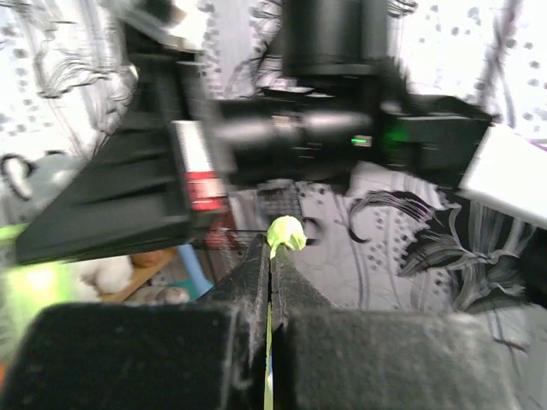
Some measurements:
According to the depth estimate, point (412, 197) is seventy centimetres from the camera.
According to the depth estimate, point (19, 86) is sixty-two centimetres from the camera.
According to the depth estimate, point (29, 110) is sixty-three centimetres from the camera.
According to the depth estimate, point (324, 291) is eighty-nine centimetres from the camera.
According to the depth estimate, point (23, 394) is three centimetres from the camera.
